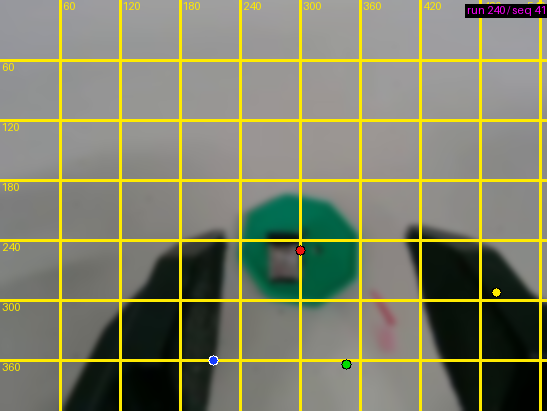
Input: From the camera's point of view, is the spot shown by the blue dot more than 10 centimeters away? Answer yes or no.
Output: no
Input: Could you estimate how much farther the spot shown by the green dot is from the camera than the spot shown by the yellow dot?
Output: 6.1 centimeters
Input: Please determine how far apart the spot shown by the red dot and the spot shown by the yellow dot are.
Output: 8.7 centimeters
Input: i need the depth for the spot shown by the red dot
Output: 14.7 centimeters
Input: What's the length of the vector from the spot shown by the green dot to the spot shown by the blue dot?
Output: 5.9 centimeters
